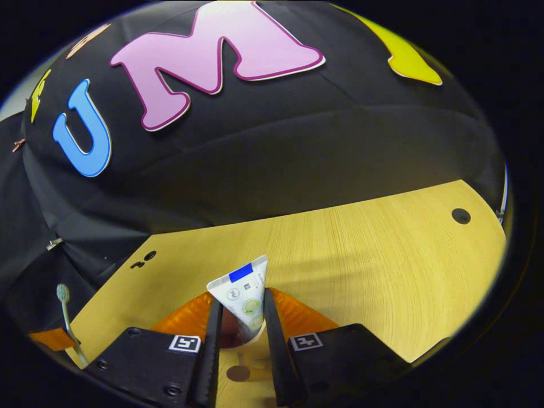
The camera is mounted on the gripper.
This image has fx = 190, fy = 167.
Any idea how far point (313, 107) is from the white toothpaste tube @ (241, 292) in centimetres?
31.2 centimeters.
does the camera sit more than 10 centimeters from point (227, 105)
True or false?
True.
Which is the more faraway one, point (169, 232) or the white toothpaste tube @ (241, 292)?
Point (169, 232).
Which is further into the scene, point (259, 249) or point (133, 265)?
Point (133, 265).
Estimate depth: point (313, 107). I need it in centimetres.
26.7 centimeters.
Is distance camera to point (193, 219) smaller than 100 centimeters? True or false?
True.
